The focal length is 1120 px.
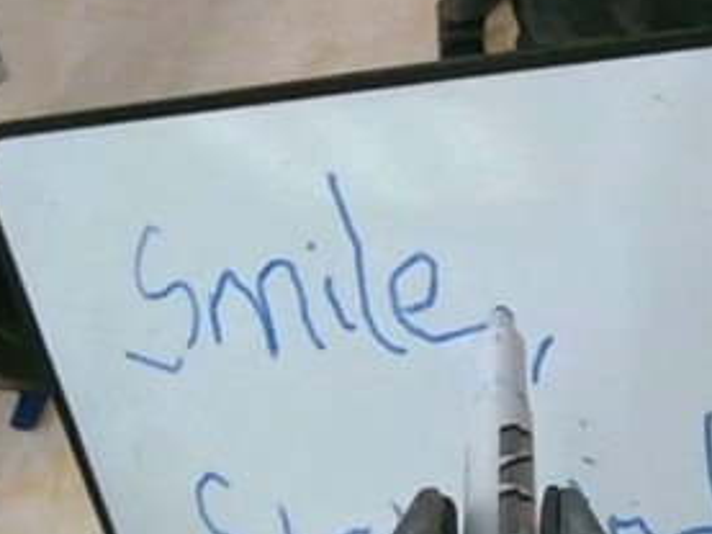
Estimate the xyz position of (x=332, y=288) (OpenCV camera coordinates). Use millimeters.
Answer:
(-6, 7, 363)

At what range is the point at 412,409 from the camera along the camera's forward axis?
0.367 meters

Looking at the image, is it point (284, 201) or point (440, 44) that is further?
point (440, 44)

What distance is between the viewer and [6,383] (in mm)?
566

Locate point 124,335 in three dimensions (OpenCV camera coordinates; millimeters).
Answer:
(-79, 25, 410)

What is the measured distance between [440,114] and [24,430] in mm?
355

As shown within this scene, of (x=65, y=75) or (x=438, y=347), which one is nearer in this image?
(x=438, y=347)

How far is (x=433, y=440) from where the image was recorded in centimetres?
36.8

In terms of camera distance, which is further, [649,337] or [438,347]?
[438,347]

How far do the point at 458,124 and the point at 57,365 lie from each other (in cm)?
19.2

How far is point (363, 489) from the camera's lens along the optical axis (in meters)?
0.388

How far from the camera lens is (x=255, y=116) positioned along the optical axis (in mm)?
352

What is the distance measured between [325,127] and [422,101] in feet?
0.109

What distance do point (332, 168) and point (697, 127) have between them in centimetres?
11.2

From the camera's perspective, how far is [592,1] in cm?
47.2

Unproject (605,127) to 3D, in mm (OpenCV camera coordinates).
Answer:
(69, -38, 303)

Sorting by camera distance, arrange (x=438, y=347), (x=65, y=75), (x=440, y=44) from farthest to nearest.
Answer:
(x=65, y=75) → (x=440, y=44) → (x=438, y=347)

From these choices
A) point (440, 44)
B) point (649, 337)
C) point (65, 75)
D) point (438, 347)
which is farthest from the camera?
point (65, 75)

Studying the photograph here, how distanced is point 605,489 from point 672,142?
0.116m

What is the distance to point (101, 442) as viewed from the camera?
43.6 centimetres

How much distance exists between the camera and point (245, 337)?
15.22 inches

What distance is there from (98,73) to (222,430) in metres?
0.411

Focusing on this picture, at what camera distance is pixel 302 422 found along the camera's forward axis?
0.389m
